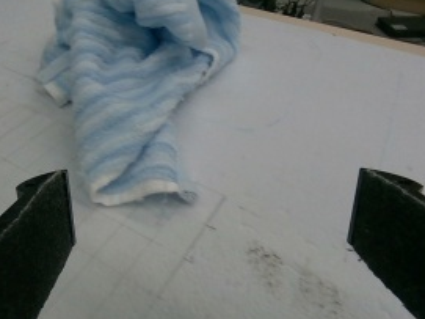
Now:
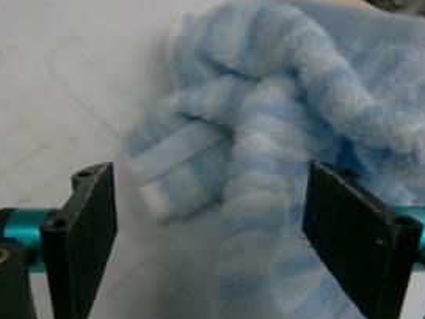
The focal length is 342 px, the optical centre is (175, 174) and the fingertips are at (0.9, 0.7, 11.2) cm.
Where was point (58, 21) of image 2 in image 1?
out of view
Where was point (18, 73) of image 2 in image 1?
out of view
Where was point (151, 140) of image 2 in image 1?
[46, 63]
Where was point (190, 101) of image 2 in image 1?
[63, 37]
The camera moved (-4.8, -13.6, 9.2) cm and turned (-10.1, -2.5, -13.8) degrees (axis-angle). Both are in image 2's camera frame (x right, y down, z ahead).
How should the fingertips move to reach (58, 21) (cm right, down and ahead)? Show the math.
Same point in image 1: out of view, so can't triangulate
Estimated depth ≈ 23.3 cm
Right of the camera = (x - centre x) * depth / focal length = (58 - 175) * 23.3 / 342 = -8.0 cm
Down from the camera = (y - centre y) * depth / focal length = (21 - 174) * 23.3 / 342 = -10.4 cm
Offset = (right, down, depth) - fingertips = (-8.0, -10.4, 23.3) - (0.9, 0.7, 11.2) = (-8.9, -11.1, 12.1) cm
Between the fingers? no
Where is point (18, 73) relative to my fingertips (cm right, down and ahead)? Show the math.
Same point in image 1: out of view, so can't triangulate
Estimated depth ≈ 20.1 cm
Right of the camera = (x - centre x) * depth / focal length = (18 - 175) * 20.1 / 342 = -9.2 cm
Down from the camera = (y - centre y) * depth / focal length = (73 - 174) * 20.1 / 342 = -5.9 cm
Offset = (right, down, depth) - fingertips = (-9.2, -5.9, 20.1) - (0.9, 0.7, 11.2) = (-10.1, -6.6, 8.9) cm
Between the fingers? no
